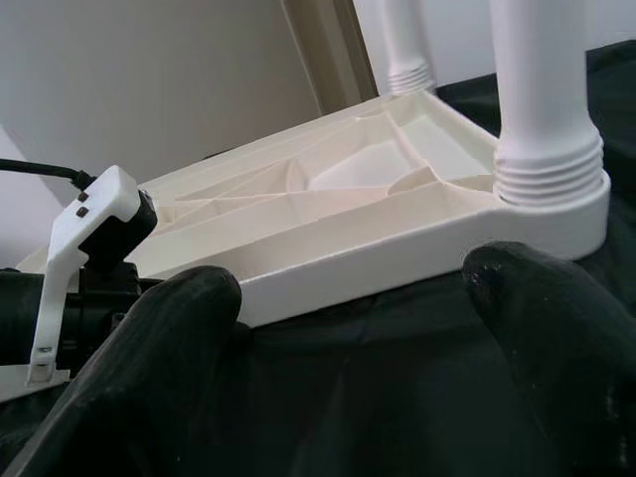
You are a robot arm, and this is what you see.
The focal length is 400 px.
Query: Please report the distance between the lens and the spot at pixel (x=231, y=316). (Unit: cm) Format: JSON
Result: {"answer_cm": 9.3}
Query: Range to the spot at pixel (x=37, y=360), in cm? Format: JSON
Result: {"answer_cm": 18.4}
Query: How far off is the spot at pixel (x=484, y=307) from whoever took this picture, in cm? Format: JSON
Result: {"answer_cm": 9.2}
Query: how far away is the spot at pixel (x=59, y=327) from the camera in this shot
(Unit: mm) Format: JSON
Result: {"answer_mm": 180}
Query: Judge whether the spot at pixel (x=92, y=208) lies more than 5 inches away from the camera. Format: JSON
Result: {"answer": true}
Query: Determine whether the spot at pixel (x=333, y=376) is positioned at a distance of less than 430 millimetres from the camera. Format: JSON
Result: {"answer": true}
